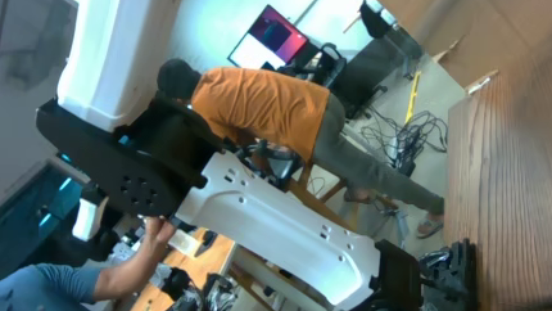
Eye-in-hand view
Input: What's the depth to the spot at 399,180, in cm? A rough figure will do.
Output: approx. 192 cm
Input: What is the range offset of the spot at 240,279 behind the spot at 530,288, in cm? A rough figure will do.
Output: approx. 208 cm
Input: Of the spot at 354,292 and the spot at 327,197, which sits deeper in the scene?
Output: the spot at 327,197
Input: Guess how far the spot at 407,230 is from the lens. Give it in cm. A rough figure will do.
Output: approx. 203 cm
Input: How far do you reckon the spot at 354,292 is from the spot at 399,180, in cm? A rough figure will do.
Output: approx. 162 cm
Input: what's the real distance the spot at 407,230 to the spot at 530,288
Give it in cm. A rough figure will do.
Output: approx. 165 cm
Input: Find the distance between the spot at 240,279 and the spot at 34,77. Give it in cm. A rough figure will do.
Output: approx. 311 cm
